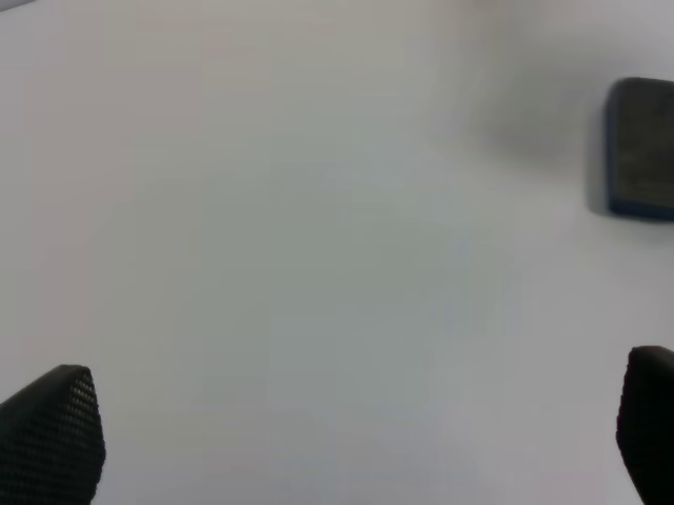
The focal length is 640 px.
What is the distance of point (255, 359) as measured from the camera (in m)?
0.386

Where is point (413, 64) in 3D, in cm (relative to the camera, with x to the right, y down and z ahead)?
(5.9, -15.4, 52.4)

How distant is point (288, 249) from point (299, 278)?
0.078 ft

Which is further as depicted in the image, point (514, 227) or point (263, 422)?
point (514, 227)

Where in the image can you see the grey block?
(642, 147)

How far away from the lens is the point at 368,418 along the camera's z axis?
0.365m

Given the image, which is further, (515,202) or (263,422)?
(515,202)

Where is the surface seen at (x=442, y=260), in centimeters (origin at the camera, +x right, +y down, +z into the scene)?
(6.7, 0.4, 42.2)

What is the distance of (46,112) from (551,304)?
0.394 metres

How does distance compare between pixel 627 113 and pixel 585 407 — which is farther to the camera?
pixel 627 113

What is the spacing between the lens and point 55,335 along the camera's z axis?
395 mm

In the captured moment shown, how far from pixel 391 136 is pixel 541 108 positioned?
0.118m

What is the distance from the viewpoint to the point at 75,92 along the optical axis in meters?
0.509

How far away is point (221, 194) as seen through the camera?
1.489ft

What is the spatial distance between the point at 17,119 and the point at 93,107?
2.20 inches

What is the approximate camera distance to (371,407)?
36.8 centimetres

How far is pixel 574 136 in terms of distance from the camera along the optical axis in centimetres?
47.7

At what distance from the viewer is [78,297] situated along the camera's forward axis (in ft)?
1.343
